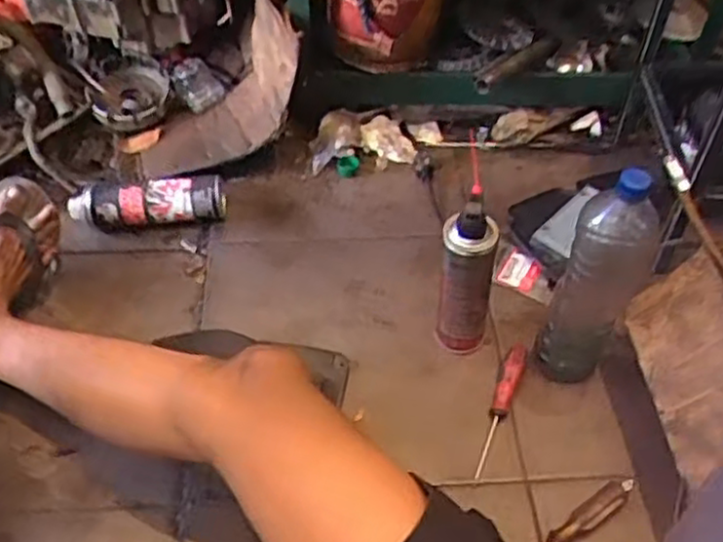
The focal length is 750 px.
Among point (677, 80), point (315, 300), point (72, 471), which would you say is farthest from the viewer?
point (677, 80)

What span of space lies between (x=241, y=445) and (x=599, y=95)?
89.1 cm

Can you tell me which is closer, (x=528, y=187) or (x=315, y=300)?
(x=315, y=300)

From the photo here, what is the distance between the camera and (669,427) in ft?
2.675

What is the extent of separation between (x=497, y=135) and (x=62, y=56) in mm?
780

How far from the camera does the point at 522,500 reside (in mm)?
854

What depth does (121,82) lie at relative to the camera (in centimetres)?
131.2

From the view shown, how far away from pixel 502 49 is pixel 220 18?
0.458 metres

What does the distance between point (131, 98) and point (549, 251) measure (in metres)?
0.697

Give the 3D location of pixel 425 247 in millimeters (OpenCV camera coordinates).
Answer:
(96, -36, 1117)

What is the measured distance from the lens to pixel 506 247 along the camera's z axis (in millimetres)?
1084

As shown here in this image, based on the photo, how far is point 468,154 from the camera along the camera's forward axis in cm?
123.6

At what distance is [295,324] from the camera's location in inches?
38.94

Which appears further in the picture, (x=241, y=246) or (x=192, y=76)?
(x=192, y=76)

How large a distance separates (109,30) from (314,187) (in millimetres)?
431

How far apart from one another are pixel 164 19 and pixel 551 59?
0.630 m

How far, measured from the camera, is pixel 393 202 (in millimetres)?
1173

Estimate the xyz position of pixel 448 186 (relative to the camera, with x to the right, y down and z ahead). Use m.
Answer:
(0.140, -0.135, 1.199)

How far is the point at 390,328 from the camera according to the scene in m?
1.024

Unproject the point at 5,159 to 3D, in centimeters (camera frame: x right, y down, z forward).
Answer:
(-55.3, -17.3, 115.8)

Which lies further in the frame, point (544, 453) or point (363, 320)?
point (363, 320)

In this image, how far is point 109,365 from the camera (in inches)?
29.22

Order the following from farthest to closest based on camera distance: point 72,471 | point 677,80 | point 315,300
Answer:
point 677,80, point 315,300, point 72,471
